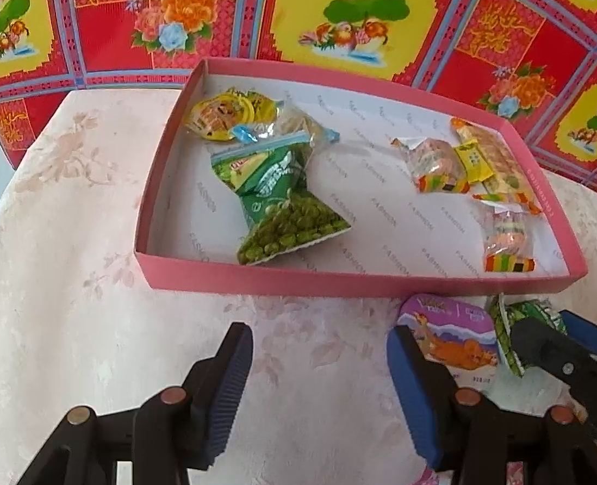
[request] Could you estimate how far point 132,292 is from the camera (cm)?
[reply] 14.7
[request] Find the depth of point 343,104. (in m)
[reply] 0.254
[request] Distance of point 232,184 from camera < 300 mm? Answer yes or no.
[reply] Yes.
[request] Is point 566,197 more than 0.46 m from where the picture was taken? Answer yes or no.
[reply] No.
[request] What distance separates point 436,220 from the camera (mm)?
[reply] 208
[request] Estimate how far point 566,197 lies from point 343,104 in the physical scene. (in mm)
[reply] 261
